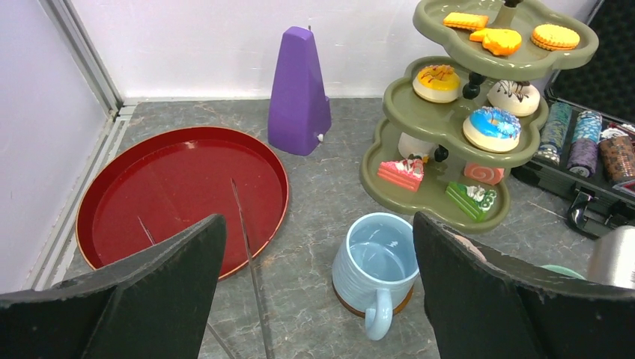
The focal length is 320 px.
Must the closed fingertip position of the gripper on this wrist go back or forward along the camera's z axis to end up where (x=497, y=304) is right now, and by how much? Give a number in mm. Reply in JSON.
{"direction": "back", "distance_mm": 72}

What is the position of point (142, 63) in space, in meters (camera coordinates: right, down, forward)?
(-0.353, -0.230, 0.631)

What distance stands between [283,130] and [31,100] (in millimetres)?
380

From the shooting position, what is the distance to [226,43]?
612mm

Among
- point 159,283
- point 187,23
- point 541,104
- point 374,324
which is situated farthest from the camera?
point 187,23

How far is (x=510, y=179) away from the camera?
0.567 m

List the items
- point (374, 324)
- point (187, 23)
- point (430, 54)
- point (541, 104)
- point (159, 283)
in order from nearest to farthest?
1. point (159, 283)
2. point (374, 324)
3. point (541, 104)
4. point (187, 23)
5. point (430, 54)

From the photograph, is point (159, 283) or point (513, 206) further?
point (513, 206)

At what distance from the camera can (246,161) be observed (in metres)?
0.562

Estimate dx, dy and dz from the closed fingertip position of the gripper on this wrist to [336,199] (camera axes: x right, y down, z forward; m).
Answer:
(0.025, 0.011, 0.374)

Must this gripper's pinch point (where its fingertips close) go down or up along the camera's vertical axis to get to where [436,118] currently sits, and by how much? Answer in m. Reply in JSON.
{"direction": "up", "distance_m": 0.105}

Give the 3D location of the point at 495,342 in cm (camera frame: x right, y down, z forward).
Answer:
(4.3, 4.0, 7.9)

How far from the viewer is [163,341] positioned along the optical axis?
0.090 meters

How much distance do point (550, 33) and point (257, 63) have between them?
1.592 feet

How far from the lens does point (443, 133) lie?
411 mm

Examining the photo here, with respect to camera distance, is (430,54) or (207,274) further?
(430,54)

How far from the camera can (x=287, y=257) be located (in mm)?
454

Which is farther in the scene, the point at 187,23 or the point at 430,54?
the point at 430,54

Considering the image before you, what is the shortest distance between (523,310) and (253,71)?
2.192ft

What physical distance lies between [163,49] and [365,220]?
1.686 ft

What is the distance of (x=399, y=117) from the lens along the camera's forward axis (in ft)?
1.411

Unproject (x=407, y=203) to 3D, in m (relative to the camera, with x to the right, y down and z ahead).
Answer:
(0.134, 0.036, 0.508)

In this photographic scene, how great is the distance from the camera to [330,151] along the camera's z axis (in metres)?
0.590

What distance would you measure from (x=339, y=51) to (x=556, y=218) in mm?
486

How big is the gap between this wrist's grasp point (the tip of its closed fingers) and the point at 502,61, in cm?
28.7

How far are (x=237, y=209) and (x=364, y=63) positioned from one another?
0.396m

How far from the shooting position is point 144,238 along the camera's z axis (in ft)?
1.514
